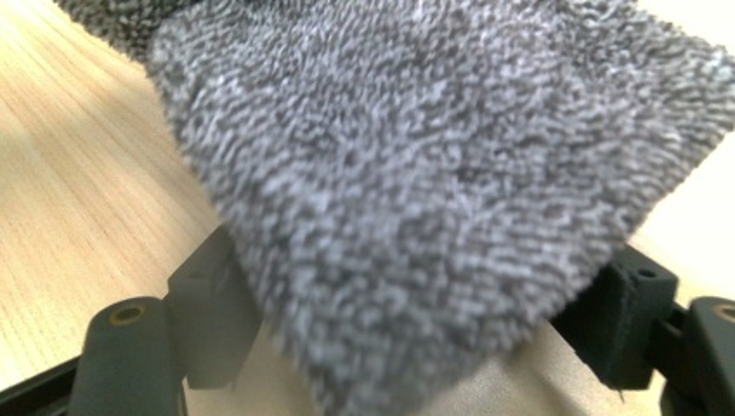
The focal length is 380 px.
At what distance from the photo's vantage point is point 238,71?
65 mm

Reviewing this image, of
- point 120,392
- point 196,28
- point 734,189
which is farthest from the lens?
point 734,189

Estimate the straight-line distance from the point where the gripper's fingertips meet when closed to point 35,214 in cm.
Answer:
11.2

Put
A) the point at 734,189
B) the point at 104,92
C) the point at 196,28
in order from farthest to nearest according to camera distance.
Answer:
the point at 104,92, the point at 734,189, the point at 196,28

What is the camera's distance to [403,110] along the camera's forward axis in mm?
62

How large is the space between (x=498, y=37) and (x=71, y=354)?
0.123m

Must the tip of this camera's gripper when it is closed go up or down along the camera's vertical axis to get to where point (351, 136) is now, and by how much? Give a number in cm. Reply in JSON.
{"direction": "up", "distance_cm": 1.8}

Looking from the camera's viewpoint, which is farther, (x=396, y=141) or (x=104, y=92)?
(x=104, y=92)

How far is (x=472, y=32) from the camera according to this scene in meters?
0.068

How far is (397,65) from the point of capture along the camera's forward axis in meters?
0.067

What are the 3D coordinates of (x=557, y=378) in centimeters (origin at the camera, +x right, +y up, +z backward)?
(4.7, -4.2, -9.2)

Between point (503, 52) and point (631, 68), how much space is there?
0.024 m

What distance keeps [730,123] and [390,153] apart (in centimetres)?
5.6

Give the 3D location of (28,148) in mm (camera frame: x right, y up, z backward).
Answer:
(-118, 21, -130)

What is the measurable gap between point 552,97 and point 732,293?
90 mm

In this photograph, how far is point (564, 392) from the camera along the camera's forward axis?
9.0 centimetres

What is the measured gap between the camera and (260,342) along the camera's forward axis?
0.319ft

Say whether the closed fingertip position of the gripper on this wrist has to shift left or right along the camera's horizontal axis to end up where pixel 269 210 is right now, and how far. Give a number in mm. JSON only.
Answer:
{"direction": "left", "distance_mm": 23}

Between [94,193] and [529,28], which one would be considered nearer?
[529,28]

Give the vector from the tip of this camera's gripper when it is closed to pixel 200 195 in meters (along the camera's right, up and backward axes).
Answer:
(-0.062, 0.011, -0.007)

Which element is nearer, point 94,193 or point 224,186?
point 224,186

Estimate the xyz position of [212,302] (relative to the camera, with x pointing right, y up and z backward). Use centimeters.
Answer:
(-2.6, -1.6, -6.3)

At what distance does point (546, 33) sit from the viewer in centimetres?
7.1

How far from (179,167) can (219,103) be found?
7.4 centimetres

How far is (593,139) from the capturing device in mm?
59

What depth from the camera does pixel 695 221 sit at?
11.3cm
